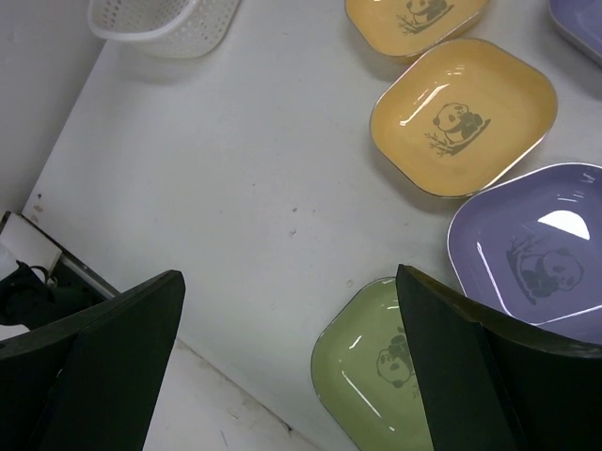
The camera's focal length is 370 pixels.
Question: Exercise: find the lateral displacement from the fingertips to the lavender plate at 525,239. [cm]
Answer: right by 19.9

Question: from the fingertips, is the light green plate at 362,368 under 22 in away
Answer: yes

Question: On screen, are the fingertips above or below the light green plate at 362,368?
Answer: above

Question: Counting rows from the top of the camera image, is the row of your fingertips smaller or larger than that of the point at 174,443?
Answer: smaller

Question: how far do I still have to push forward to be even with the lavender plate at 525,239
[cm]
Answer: 11.6

